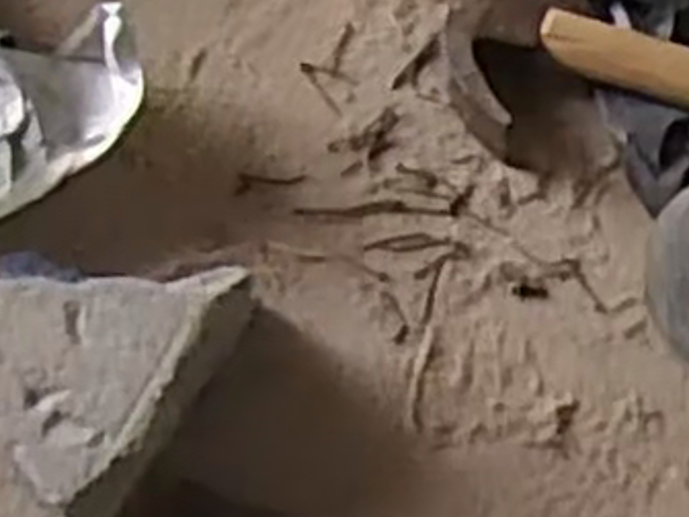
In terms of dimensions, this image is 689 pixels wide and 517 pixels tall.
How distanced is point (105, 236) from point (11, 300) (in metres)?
0.089

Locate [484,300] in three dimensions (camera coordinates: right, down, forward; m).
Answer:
(0.065, 0.019, 0.696)

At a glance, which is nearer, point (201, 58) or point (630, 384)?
point (630, 384)

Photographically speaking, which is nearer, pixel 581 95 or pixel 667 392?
pixel 667 392

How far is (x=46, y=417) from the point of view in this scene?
609mm

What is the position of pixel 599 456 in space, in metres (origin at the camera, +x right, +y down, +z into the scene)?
(0.111, 0.086, 0.663)

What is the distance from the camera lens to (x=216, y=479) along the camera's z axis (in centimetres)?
65.1

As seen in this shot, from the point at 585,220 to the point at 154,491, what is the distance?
235 millimetres

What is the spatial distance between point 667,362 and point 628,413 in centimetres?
3.0

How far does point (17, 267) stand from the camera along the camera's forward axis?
2.283ft

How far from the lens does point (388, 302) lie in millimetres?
699

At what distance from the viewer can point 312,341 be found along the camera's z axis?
27.26 inches

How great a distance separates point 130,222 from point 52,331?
0.104m

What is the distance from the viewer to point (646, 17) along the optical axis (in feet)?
2.403

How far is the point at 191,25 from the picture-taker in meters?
0.765

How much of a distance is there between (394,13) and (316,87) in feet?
0.195

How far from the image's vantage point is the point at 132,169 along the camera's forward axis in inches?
28.46

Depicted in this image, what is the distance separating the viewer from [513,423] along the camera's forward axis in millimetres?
671

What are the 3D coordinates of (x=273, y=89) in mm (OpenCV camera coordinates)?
(-35, -84, 745)

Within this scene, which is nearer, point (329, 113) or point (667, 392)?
point (667, 392)

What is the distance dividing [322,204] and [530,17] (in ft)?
0.445
